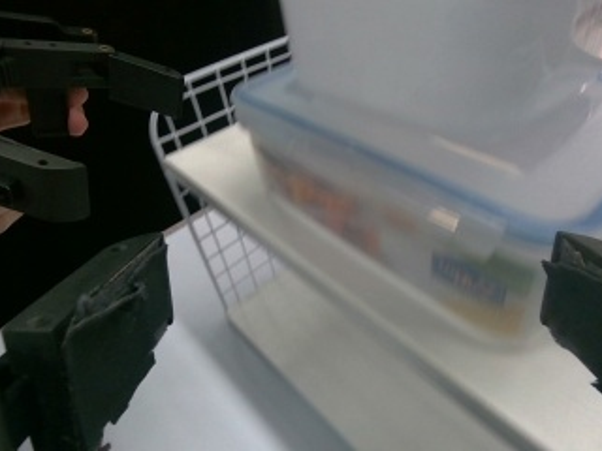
### In this picture, how far from the camera is the spot at pixel (330,380)? (in inches) Roughly is fine. Digits only.
14

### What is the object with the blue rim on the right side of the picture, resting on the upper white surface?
It is a clear plastic storage container with a lid.

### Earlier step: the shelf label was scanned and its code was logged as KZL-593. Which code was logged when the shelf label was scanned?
KZL-593

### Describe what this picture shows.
A blurry close-up shows a clear, blue-rimmed plastic container on a white shelf with a wire-grid side, a pale object on top of it, and black gripper parts at the edges of the view.

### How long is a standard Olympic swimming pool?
50 metres

### how far apart the container near (476,188) and the spot at pixel (324,359)
(in inches) Roughly is fine. Digits only.
11

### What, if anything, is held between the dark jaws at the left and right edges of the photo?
Nothing appears to be held

### how about the spot at pixel (98,72), is it farther than 20 in from the camera
(Y/N)
N

### In this image, which is closer: the container near (476,188) or the spot at pixel (162,100)?
container near (476,188)

